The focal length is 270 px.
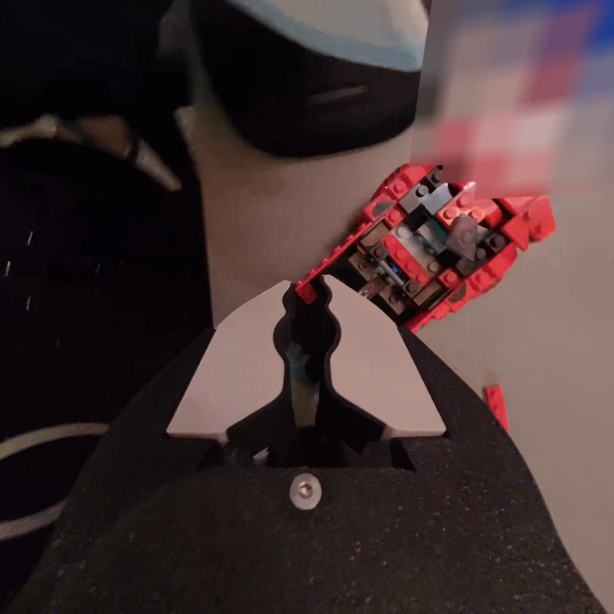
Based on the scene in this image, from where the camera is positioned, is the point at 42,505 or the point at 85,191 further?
the point at 85,191

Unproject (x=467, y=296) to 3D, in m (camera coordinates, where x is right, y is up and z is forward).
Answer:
(0.074, 0.005, 0.124)

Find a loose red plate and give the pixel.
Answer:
[495,403]

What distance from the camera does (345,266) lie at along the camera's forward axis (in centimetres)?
13.4

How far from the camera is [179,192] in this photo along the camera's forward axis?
157 mm

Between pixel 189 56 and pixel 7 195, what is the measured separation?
0.390 ft

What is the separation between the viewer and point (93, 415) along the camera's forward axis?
0.476 ft

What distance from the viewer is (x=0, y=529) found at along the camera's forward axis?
119 millimetres

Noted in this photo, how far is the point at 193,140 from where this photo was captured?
0.512 ft

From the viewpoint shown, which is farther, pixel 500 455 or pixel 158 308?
pixel 158 308

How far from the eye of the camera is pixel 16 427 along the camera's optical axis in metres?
0.121

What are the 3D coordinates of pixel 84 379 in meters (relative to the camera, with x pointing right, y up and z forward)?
(-0.114, -0.037, 0.143)

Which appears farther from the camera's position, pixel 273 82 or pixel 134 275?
pixel 134 275

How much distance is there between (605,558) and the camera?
0.496 feet

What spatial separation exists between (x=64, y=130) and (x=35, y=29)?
4.6 cm

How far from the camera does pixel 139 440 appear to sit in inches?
2.47

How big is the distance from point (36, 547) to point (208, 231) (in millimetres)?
166

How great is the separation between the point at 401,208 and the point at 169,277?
130 mm

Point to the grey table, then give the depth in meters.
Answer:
(266, 223), 0.153 meters
